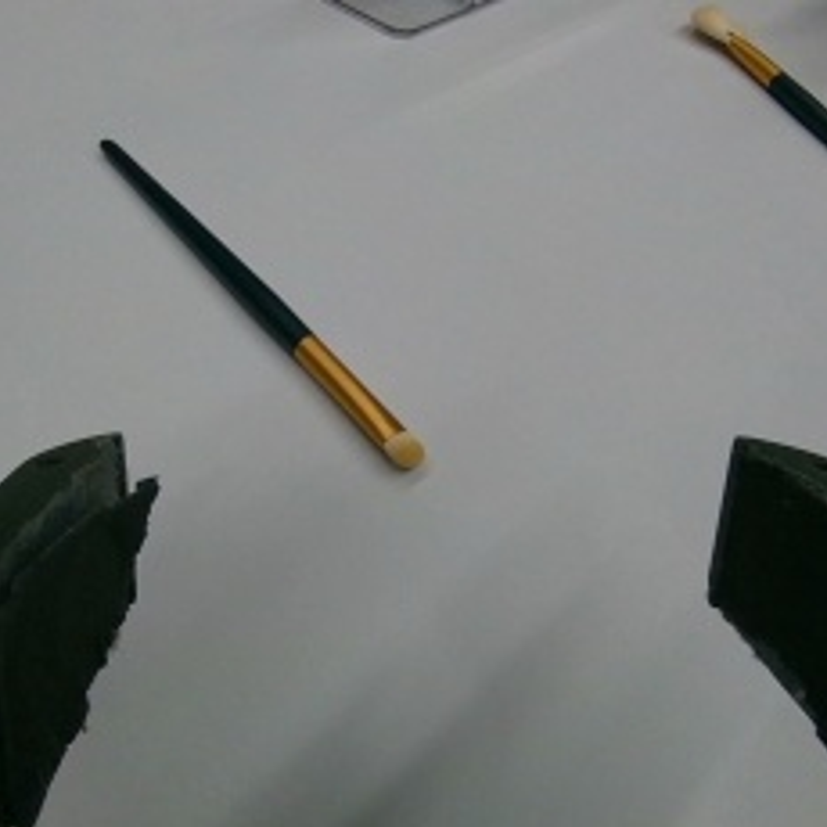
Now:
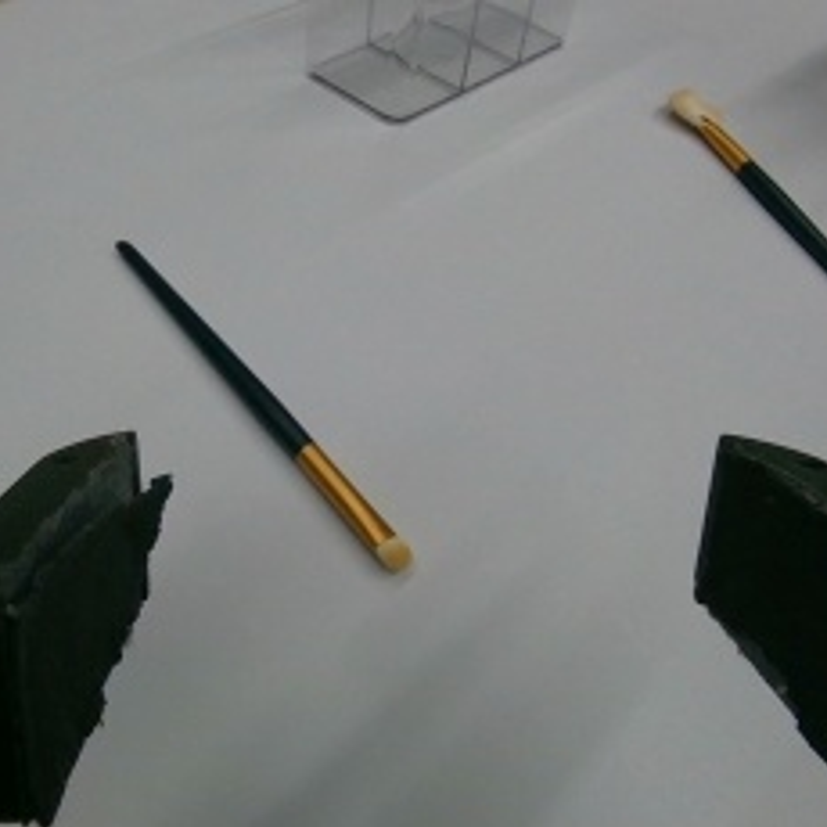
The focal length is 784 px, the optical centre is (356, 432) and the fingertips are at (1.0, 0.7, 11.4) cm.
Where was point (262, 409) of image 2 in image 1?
[259, 305]
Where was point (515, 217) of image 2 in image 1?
[531, 127]
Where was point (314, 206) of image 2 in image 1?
[315, 113]
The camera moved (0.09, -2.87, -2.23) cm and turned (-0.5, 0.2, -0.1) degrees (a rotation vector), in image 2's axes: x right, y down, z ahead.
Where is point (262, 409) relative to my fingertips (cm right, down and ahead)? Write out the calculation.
In image 1: (259, 305)
Lens distortion: small
Without the rotation = (259, 305) rotated by (0.5, -0.2, 0.1) degrees = (256, 298)
Parallax in y = 298 - 409 = -111 px
Pixels from centre = 298 - 432 = -134 px
Depth = (focal length · move down - pixels from centre · move ahead) / parallax = (784 · (-2.87) - (-134) · (-2.23)) / (-111) = (-2250.08 - 298.82) / (-111) = -2548.9 / (-111) = 23.0 cm
Right of the camera = (x - centre x) · depth / focal length = (262 - 356) · 23.0 / 784 = -2.8 cm
Down from the camera = (y - centre y) · depth / focal length = (409 - 432) · 23.0 / 784 = -0.7 cm
Offset = (right, down, depth) - fingertips = (-2.8, -0.7, 23.0) - (1.0, 0.7, 11.4) = (-3.8, -1.4, 11.6) cm
Between the fingers? no
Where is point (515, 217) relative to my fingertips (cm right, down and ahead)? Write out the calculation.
In image 1: (531, 127)
Lens distortion: small
Without the rotation = (531, 127) rotated by (0.5, -0.2, 0.1) degrees = (529, 120)
Parallax in y = 120 - 217 = -97 px
Pixels from centre = 120 - 432 = -312 px
Depth = (focal length · move down - pixels from centre · move ahead) / parallax = (784 · (-2.87) - (-312) · (-2.23)) / (-97) = (-2250.08 - 695.76) / (-97) = -2945.84 / (-97) = 30.4 cm
Right of the camera = (x - centre x) · depth / focal length = (515 - 356) · 30.4 / 784 = 6.2 cm
Down from the camera = (y - centre y) · depth / focal length = (217 - 432) · 30.4 / 784 = -8.3 cm
Offset = (right, down, depth) - fingertips = (6.2, -8.3, 30.4) - (1.0, 0.7, 11.4) = (5.2, -9.0, 19.0) cm
Between the fingers? no
